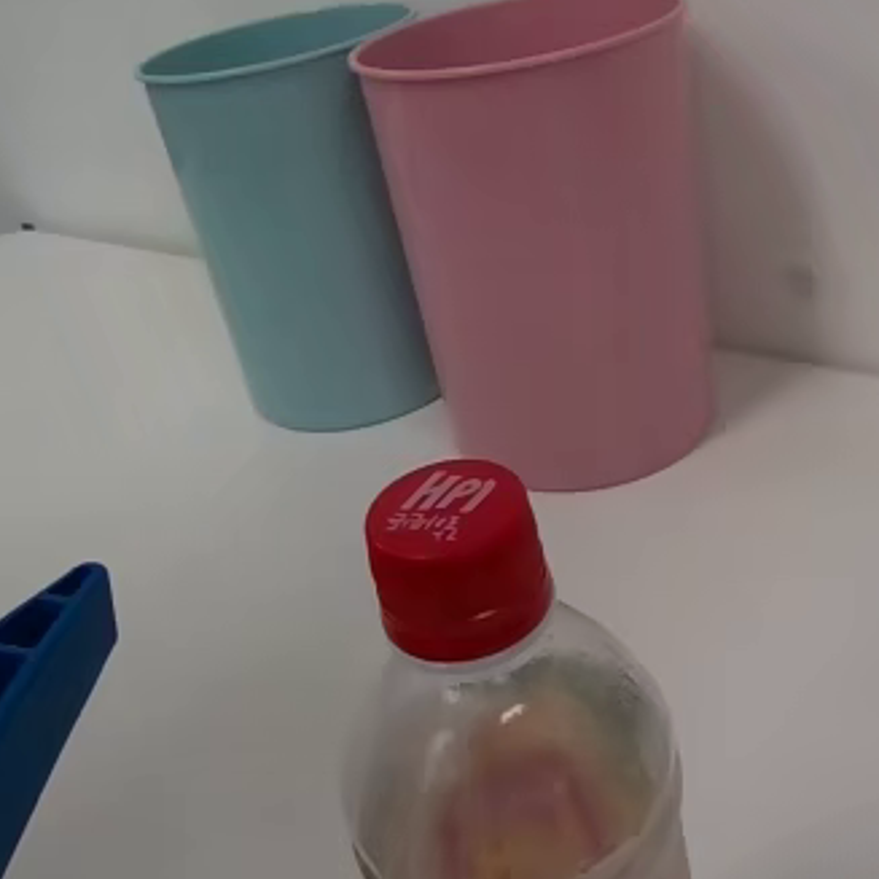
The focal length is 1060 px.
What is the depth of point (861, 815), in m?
0.343
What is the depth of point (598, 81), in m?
0.445
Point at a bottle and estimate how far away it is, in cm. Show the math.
Position in the image: (512, 805)
Opposite edges: (354, 836), (678, 784)
Size in the image = √((678 - 354)² + (836 - 784)²) = 328 px
Real size ≈ 6.2 cm
Distance from the camera = focal length · real size / size in the image = 1060 · 6.2 / 328 = 20.0 cm
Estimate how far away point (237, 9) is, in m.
0.758
